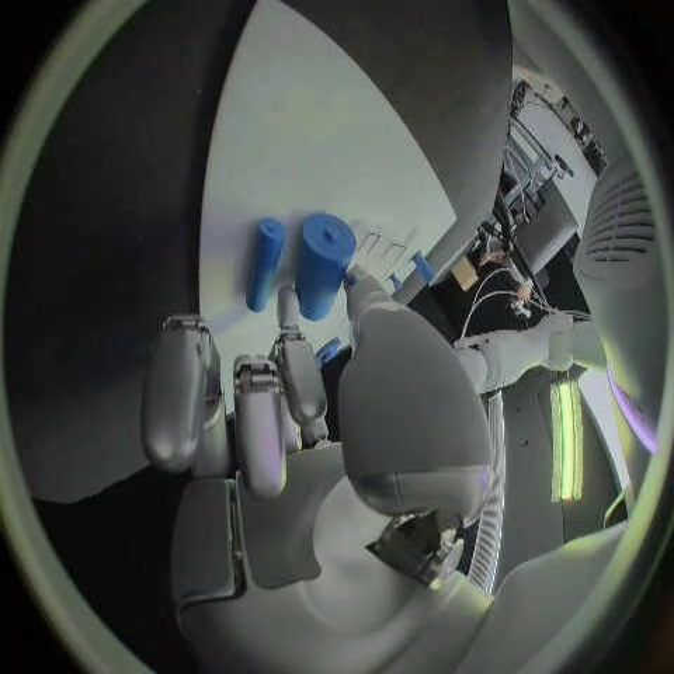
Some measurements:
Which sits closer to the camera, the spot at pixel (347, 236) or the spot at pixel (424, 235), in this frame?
The spot at pixel (347, 236).
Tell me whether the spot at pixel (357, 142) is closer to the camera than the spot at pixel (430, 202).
Yep.
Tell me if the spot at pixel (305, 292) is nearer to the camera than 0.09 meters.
Nope.
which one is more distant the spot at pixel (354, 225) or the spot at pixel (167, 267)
The spot at pixel (354, 225).
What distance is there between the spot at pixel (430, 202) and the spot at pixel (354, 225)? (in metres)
Roughly 0.115 meters.
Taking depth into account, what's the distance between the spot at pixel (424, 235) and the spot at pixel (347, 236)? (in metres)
Roughly 0.199 meters.
